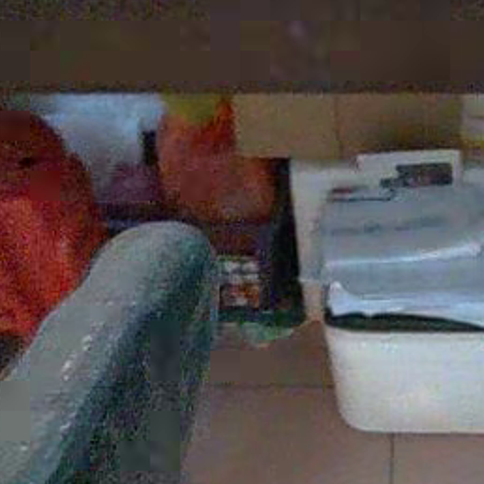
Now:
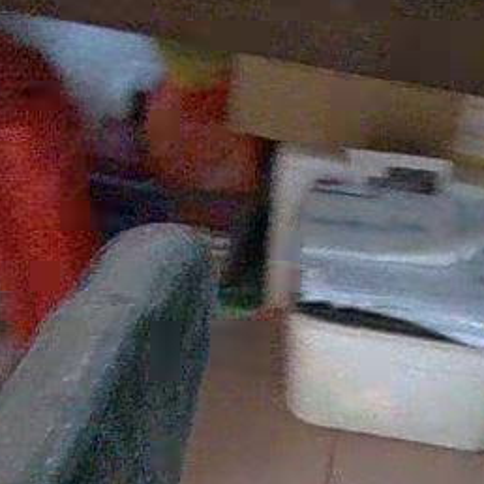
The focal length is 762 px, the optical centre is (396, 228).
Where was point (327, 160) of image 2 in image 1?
[338, 169]
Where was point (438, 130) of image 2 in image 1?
[443, 119]
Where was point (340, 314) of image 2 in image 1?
[375, 321]
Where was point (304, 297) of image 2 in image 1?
[337, 310]
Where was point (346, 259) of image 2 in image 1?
[370, 266]
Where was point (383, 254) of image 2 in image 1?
[407, 254]
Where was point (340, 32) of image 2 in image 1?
[300, 56]
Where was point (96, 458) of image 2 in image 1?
on the gripper
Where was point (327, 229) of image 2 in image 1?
[347, 239]
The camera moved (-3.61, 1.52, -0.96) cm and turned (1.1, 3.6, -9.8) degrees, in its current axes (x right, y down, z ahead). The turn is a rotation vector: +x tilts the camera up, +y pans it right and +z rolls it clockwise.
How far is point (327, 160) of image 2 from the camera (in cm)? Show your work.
In image 1: (338, 169)
Lens distortion: small
Without the rotation = (338, 169) rotated by (-1.1, -3.6, 9.8) degrees = (300, 170)
Disparity in x = 300 − 327 = -27 px
Pixels from centre = 300 − 396 = -96 px
Depth = (focal length × move right − pixels from centre × move ahead) ÷ disparity = (762 × (-3.61) − (-96) × (-0.96)) ÷ (-27) = (-2750.82 − 92.16) ÷ (-27) = -2842.98 ÷ (-27) = 105.3 cm
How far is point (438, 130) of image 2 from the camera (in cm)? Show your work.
In image 1: (443, 119)
Lens distortion: small
Without the rotation = (443, 119) rotated by (-1.1, -3.6, 9.8) degrees = (412, 140)
Disparity in x = 412 − 438 = -26 px
Pixels from centre = 412 − 396 = 16 px
Depth = (focal length × move right − pixels from centre × move ahead) ÷ disparity = (762 × (-3.61) − 16 × (-0.96)) ÷ (-26) = (-2750.82 − (-15.36)) ÷ (-26) = -2735.46 ÷ (-26) = 105.2 cm
